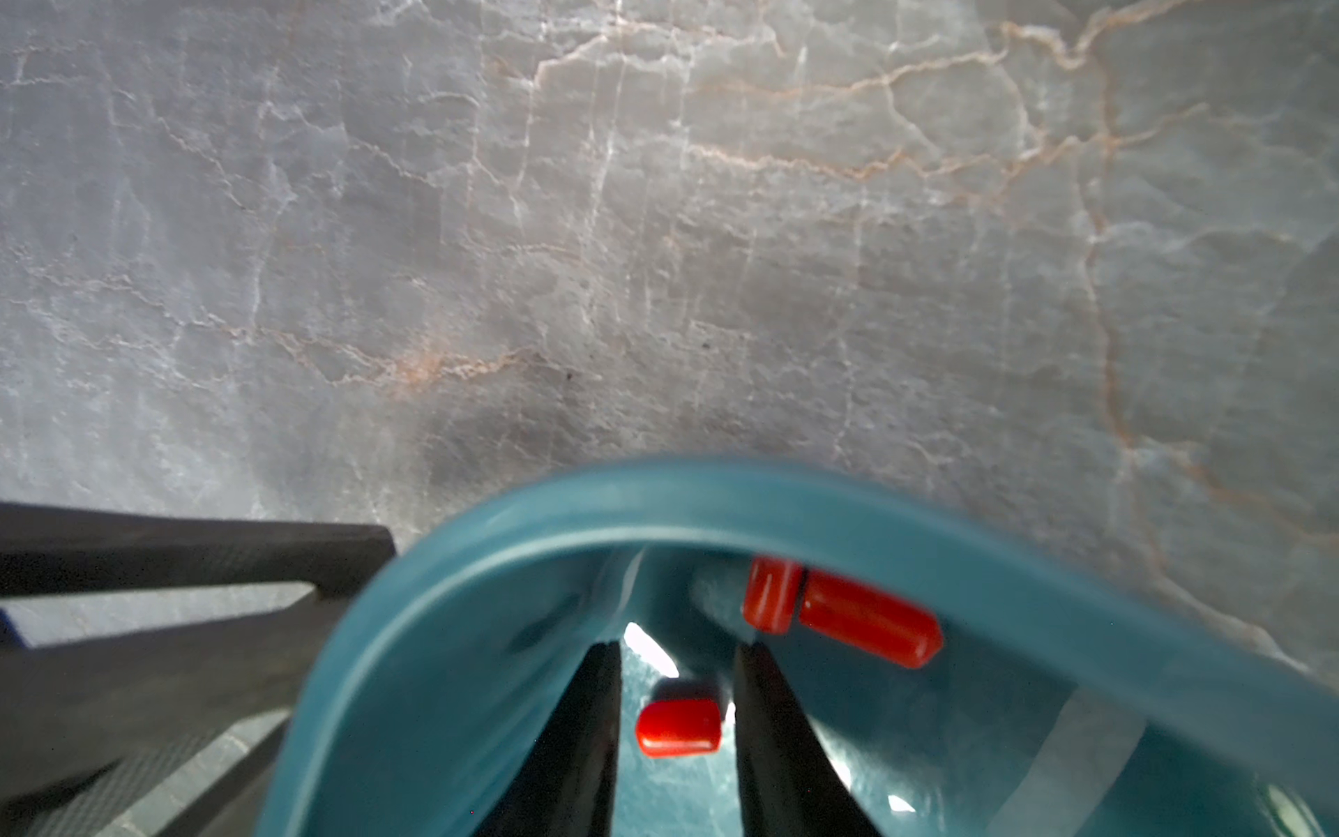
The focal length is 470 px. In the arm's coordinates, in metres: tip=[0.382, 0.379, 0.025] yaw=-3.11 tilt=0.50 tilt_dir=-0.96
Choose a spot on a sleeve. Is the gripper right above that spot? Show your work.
Sleeve: pixel (678, 727)
Where the gripper would land: (688, 646)
Gap right in the picture ≈ -0.001 m
Gap up in the picture ≈ -0.015 m
Picture right, in the arm's axes = (cos(yaw), sin(yaw)) = (cos(-3.11), sin(-3.11)) = (-1.000, -0.032)
Picture up, in the arm's axes = (-sin(yaw), cos(yaw)) = (0.032, -1.000)
Move = gap right × picture right + gap up × picture up = -0.001 × (-1.000, -0.032) + (-0.015) × (0.032, -1.000) = (0.001, 0.015) m
New position = tip + move = (0.382, 0.379) + (0.001, 0.015) = (0.383, 0.394) m
Length of the move = √(0.001² + 0.015²) = 0.015 m
Lined up (within 0.02 m)? 0.015 < 0.02, so yes
